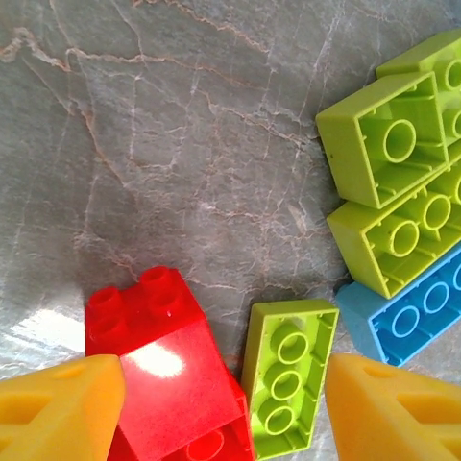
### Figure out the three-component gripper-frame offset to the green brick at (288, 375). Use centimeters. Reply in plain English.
For the jaws to reach the green brick at (288, 375), they need to travel 2.6 cm to the right, 4.0 cm down and 3.7 cm forward.

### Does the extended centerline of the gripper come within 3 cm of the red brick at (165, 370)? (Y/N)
Y

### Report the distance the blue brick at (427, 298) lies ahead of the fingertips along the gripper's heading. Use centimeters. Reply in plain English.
To be level with the blue brick at (427, 298), the gripper must still advance 5.4 cm.

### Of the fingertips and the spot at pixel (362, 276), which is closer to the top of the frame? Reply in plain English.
The spot at pixel (362, 276) is closer to the top edge than the fingertips.

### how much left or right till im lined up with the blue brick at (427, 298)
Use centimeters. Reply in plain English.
The horizontal offset in the image from the tool tip to the blue brick at (427, 298) is 8.1 cm to the right.

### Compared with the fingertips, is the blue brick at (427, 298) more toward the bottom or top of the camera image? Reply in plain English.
The blue brick at (427, 298) is nearer the top of the camera image than the fingertips.

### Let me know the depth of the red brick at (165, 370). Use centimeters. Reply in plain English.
The red brick at (165, 370) lies at roughly 9.5 cm from the camera.

